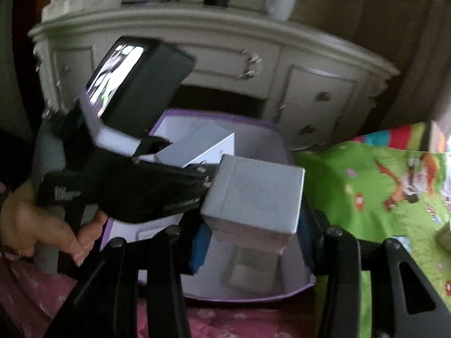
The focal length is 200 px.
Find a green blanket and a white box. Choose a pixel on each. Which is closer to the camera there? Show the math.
Green blanket: at (382, 193), depth ≈ 30.4 cm
White box: at (251, 208), depth ≈ 8.3 cm
Compare the depths: 8.3 < 30.4
Closer: white box
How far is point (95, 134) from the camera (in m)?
0.073
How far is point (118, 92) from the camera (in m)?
0.077
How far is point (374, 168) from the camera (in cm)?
32.4
